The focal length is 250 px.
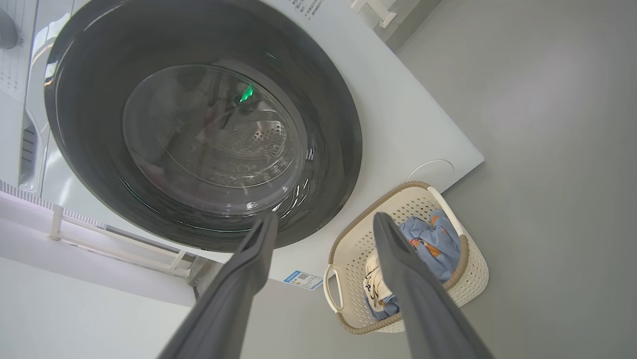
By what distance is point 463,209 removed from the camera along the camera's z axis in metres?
0.51

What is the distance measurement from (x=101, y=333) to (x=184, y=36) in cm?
192.1

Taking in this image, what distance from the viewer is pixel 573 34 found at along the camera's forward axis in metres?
0.48

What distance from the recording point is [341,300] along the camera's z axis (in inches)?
19.57

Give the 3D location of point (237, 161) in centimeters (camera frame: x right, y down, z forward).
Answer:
(-15.8, -3.7, 48.6)

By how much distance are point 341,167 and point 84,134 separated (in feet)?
1.28

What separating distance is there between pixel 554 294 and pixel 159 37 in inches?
24.67

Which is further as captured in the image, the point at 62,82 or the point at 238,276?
the point at 62,82

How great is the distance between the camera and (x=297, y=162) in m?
0.47

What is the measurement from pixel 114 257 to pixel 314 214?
7.311ft

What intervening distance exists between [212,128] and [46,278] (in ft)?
6.57

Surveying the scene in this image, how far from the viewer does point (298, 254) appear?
608mm

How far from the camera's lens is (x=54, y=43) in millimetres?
277

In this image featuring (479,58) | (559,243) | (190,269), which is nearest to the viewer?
(559,243)

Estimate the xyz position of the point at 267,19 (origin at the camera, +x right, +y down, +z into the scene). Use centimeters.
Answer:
(-5.5, -18.1, 27.2)

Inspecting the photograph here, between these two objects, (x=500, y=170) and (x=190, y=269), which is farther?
(x=190, y=269)

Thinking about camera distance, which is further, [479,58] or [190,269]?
[190,269]

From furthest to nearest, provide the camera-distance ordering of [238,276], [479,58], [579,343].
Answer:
[479,58] > [579,343] > [238,276]

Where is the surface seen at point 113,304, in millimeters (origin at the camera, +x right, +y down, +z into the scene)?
(-1348, 820, 1581)

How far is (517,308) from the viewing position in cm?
36.3

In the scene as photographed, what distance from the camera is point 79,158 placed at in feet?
1.20

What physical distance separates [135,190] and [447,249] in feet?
1.76

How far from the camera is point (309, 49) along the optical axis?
0.29 meters
